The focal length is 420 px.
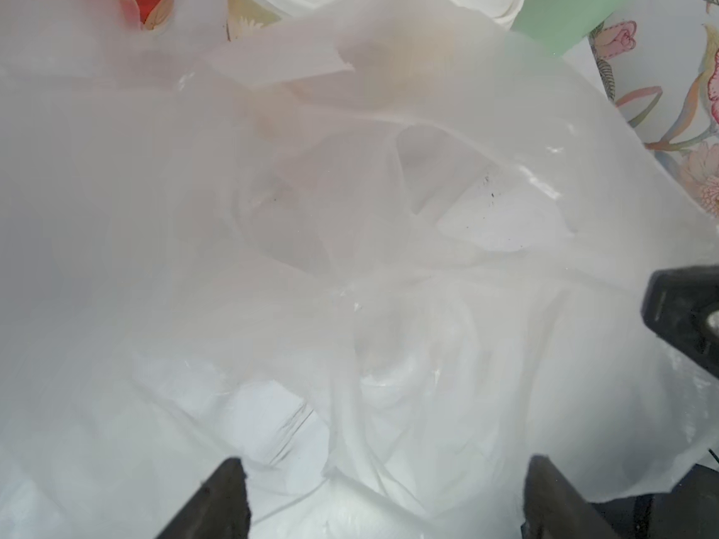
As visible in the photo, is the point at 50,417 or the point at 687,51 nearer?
the point at 50,417

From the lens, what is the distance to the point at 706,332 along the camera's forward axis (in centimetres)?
10.8

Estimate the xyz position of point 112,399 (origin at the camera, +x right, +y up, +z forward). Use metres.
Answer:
(-0.163, -0.080, 0.299)

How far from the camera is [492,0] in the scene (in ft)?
0.851

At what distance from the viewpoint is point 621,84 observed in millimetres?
616

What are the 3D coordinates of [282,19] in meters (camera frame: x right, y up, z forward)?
(-0.041, 0.129, 0.228)

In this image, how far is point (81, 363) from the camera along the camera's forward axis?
0.973ft

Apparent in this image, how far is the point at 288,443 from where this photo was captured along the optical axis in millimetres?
226

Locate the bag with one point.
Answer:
[443,170]

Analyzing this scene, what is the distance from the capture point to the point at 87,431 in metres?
0.292

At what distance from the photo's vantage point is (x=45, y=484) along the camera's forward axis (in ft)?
0.918

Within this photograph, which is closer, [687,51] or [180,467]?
[180,467]

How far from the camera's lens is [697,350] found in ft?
0.364

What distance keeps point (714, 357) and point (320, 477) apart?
0.183 meters

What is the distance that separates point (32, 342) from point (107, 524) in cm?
11.9

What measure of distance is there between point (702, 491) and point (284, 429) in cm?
30.9

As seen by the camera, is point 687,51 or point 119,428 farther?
point 687,51

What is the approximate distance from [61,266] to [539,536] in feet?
1.064
